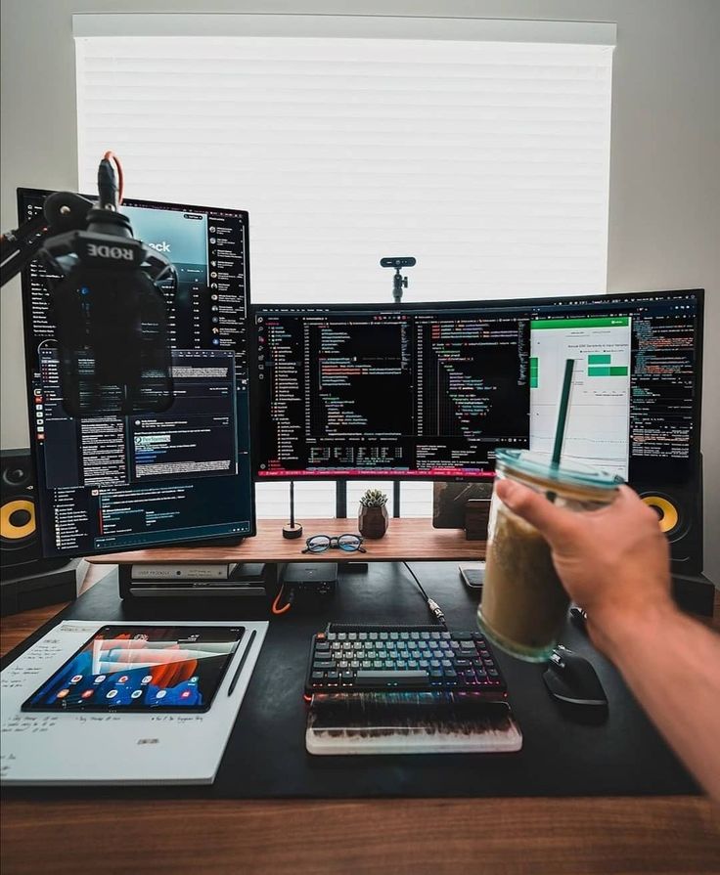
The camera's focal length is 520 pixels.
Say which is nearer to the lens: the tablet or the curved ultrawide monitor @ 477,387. the tablet
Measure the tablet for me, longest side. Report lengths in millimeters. ~251 millimeters
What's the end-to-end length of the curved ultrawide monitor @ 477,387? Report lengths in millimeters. ~692 millimeters
